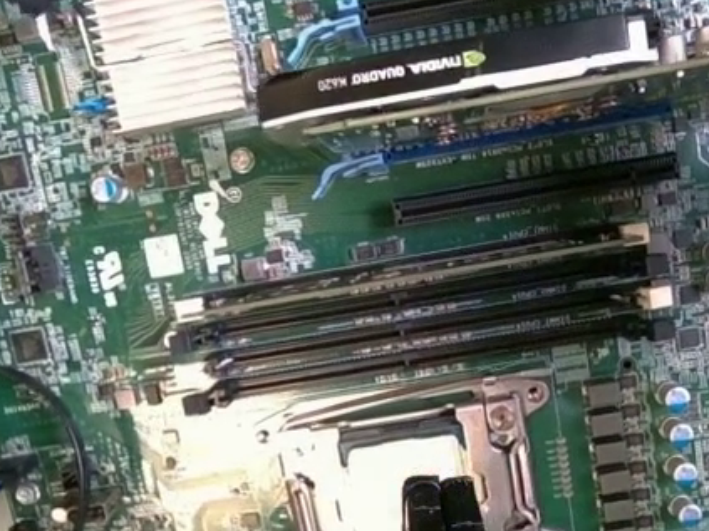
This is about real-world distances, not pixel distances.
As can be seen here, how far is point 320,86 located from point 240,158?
0.260 feet

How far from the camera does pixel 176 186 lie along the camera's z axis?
0.22 metres

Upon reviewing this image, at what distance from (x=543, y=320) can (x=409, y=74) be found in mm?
105

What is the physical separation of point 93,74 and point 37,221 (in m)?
0.05

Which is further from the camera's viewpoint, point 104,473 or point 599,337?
point 104,473

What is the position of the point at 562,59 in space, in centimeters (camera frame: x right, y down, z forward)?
(4.5, -4.4, 14.2)

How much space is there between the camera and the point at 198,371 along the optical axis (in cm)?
21.0

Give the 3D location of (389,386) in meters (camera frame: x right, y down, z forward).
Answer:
(0.012, 0.041, 0.222)

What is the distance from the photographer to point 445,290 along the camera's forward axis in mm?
217

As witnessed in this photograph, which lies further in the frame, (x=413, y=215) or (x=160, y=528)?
(x=160, y=528)

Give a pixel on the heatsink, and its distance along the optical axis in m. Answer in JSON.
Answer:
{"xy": [166, 44], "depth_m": 0.210}

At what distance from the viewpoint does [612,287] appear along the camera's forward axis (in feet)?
0.69

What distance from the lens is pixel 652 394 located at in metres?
0.22

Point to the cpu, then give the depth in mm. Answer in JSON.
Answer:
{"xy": [382, 479], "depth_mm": 219}

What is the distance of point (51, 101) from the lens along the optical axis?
0.22 metres

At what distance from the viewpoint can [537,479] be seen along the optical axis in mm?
222

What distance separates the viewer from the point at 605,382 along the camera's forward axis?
21.2cm

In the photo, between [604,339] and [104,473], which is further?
[104,473]

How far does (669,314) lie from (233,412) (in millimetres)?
151
